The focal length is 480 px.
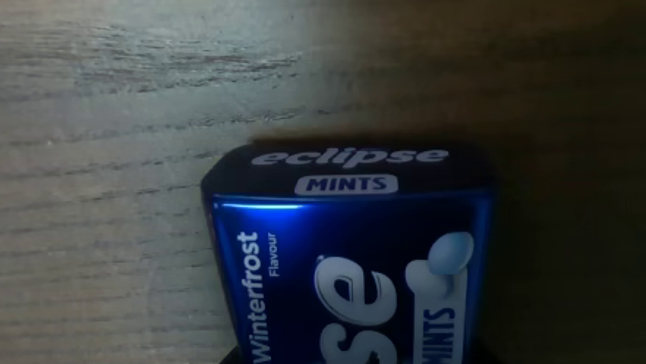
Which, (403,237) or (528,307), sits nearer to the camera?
(403,237)

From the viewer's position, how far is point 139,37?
77 millimetres

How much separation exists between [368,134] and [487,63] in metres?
0.022

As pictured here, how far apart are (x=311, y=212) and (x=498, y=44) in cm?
4.0

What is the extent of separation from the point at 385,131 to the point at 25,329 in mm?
81

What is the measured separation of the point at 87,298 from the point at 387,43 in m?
0.073

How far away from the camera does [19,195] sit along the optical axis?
89 mm

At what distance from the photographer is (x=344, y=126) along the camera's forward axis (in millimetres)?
79

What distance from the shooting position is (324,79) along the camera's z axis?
0.077m

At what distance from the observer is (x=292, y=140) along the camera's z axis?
0.081 metres

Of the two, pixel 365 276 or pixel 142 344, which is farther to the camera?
pixel 142 344

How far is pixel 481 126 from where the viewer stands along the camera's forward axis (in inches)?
3.04

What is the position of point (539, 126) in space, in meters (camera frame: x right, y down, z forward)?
(0.036, -0.009, 0.076)

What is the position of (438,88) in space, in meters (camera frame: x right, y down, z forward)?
(0.019, -0.015, 0.076)

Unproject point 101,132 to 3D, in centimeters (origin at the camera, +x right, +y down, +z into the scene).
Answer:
(-3.6, -0.8, 8.3)

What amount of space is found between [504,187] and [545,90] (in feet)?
0.057

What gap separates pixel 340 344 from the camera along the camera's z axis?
0.212 ft

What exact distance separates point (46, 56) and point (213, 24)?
27mm

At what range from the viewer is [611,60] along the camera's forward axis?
0.071 m

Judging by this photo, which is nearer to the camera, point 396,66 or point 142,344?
point 396,66

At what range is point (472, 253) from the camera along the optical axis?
0.195 feet
